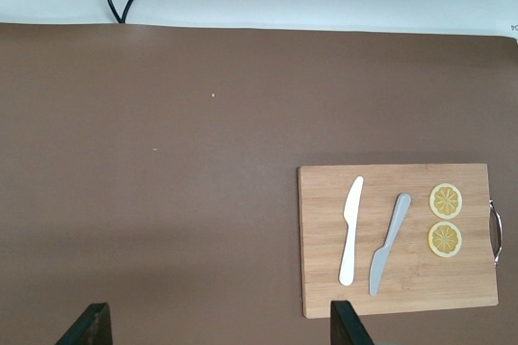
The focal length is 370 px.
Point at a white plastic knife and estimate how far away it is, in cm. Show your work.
Position in the image: (350, 211)
Edge pixels: (344, 284), (355, 180)
Size in the image = √((355 − 344)² + (284 − 180)²) = 105 px
Physical size ≈ 16.7 cm
Depth = focal length × physical size ÷ size in the image = 370 × 16.7 ÷ 105 = 58.8 cm
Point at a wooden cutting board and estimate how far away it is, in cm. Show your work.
Position in the image: (421, 280)
Edge pixels: (395, 164), (400, 311)
Size in the image = √((400 − 395)² + (311 − 164)²) = 147 px
Physical size ≈ 23.6 cm
Depth = focal length × physical size ÷ size in the image = 370 × 23.6 ÷ 147 = 59.4 cm
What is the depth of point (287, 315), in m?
0.59
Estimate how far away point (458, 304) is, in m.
0.61
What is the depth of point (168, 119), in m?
0.59
